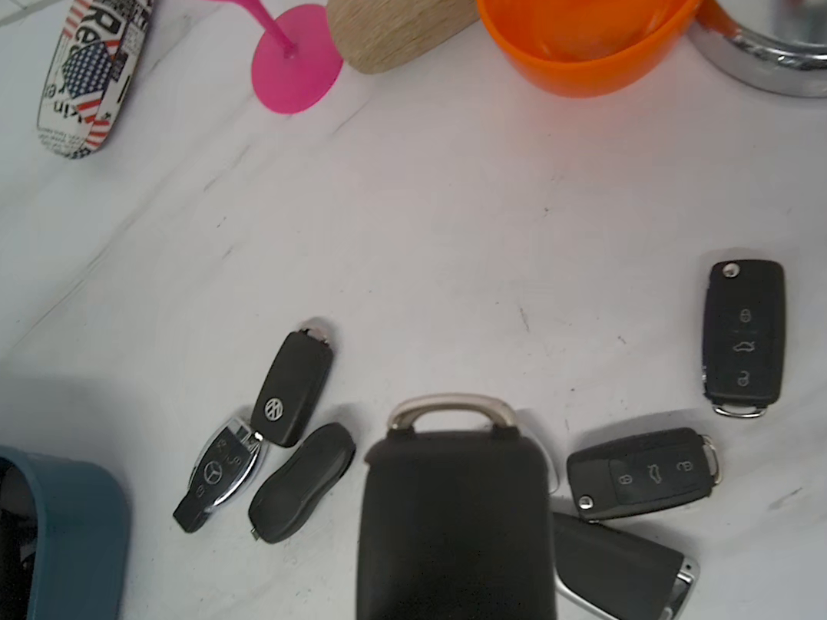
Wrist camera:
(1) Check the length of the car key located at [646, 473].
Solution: approx. 6.9 centimetres
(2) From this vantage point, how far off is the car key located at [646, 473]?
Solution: approx. 24.4 centimetres
